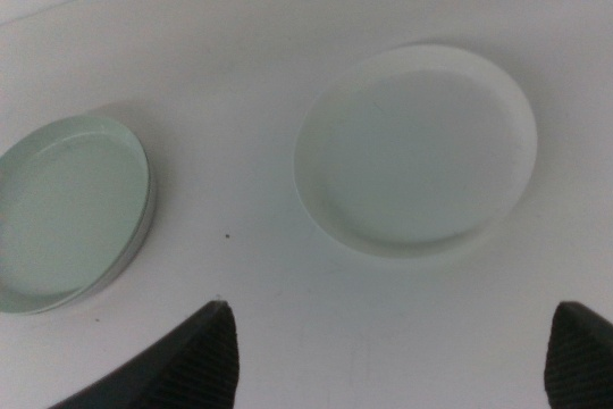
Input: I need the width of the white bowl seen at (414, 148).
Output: 18.3 centimeters
